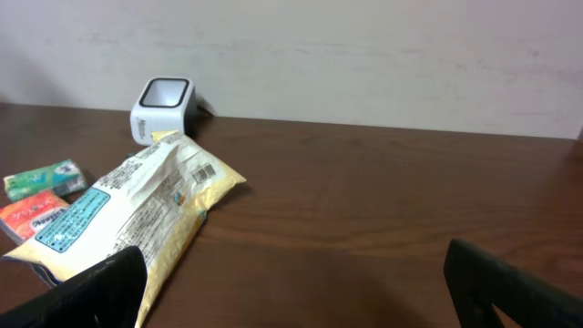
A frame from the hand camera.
how far left or right do the fingers have to go to be in line with the packet near (144,205)
I need it in centimetres. A rough figure will do.
=> 14 left
Compute the distance along the gripper's forward axis from the finger tips to the packet near (144,205). I need it in centimetres. A rough figure will do. Just the number.
=> 16
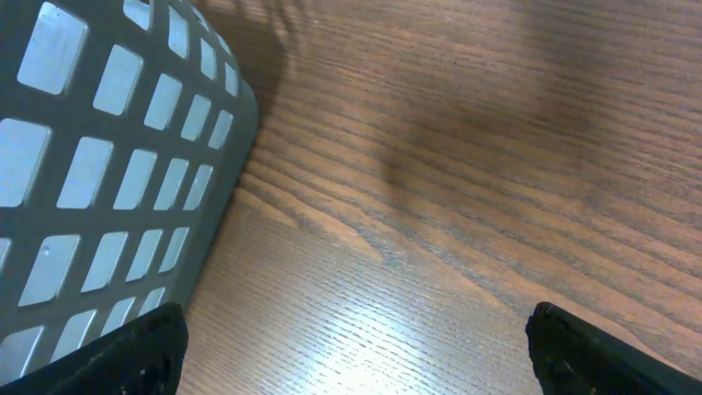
how far left or right do the fingers have to go to be in line with the grey basket near (125,143)
I need it in centimetres. A rough figure will do.
=> 8 left
Compute the distance along the gripper's forward axis from the finger tips to the grey basket near (125,143). I need it in centimetres. A rough figure will do. Just the number.
=> 5
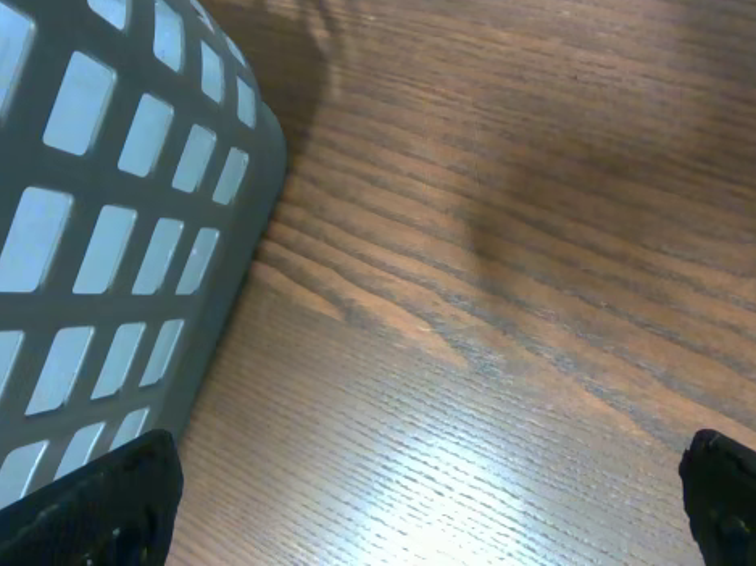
how far left or right do the fingers have to go to be in line with the grey basket near (97,149)
I need it in centimetres. A rough figure will do.
=> 8 left
Compute the distance along the gripper's forward axis from the finger tips to the grey basket near (97,149). I need it in centimetres. A rough figure will do. Just the number.
=> 5
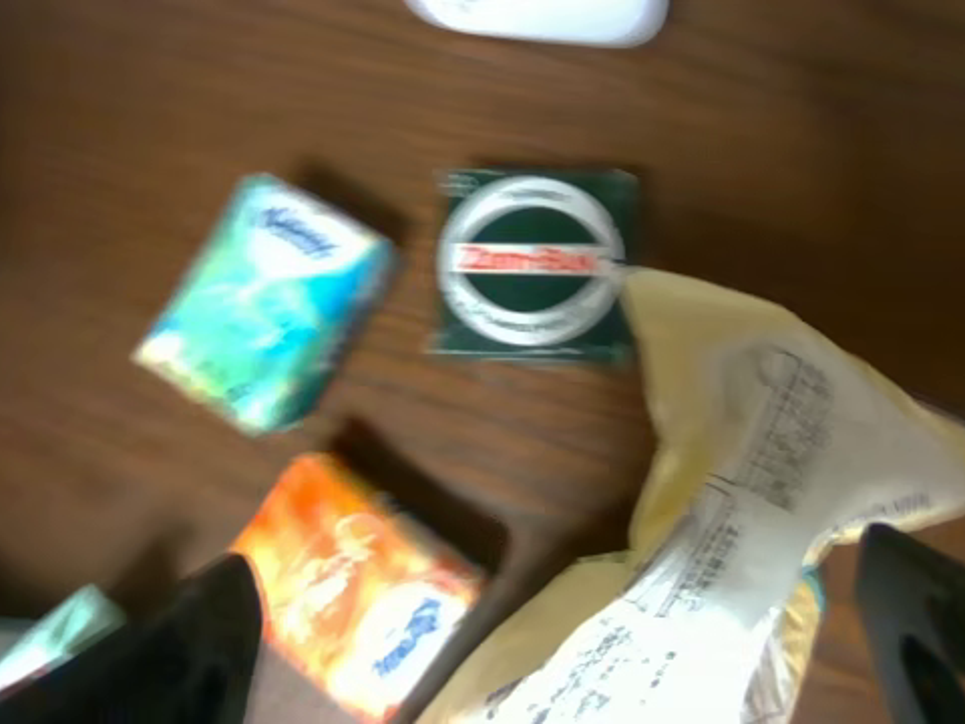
how far left or right do the fingers have to go to be in line with the packet near (368,590)
I need it in centimetres. A rough figure will do.
=> 5 left
Compute the distance along the gripper's forward axis from the finger tips to the packet near (368,590). I need it in centimetres. A rough figure will do. Just the number.
=> 8
